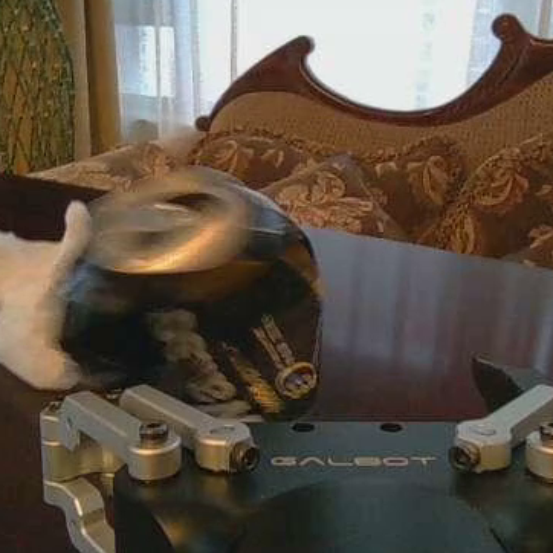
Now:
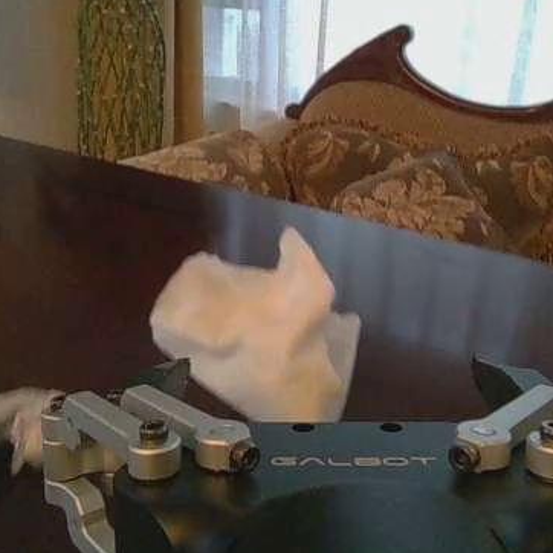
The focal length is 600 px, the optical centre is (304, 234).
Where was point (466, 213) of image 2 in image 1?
[364, 212]
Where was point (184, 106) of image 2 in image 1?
[100, 124]
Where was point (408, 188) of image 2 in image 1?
[310, 192]
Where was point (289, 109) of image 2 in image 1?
[198, 121]
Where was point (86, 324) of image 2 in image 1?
out of view
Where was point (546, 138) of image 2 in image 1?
[439, 139]
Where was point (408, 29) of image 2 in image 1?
[308, 40]
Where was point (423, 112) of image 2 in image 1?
[327, 119]
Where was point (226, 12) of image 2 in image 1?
[140, 30]
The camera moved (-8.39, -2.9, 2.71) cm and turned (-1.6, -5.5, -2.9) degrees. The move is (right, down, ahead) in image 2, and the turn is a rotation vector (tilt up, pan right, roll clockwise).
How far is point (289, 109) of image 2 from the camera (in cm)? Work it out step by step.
Match in image 1: (198, 121)
Lens distortion: small
Without the rotation = (198, 121) rotated by (1.6, 5.5, 2.9) degrees = (262, 101)
Parallax in x = 262 − 289 = -27 px
Pixels from centre = 262 − 304 = -42 px
Depth = (focal length × move right − pixels from centre × move ahead) / parallax = (600 × (-8.39) − (-42) × 2.71) / (-27) = (-5034 − (-113.82)) / (-27) = -4920.18 / (-27) = 182.2 cm
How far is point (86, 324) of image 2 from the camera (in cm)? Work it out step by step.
Match in image 1: out of view, so can't triangulate
Depth by eye ≈ 31.5 cm
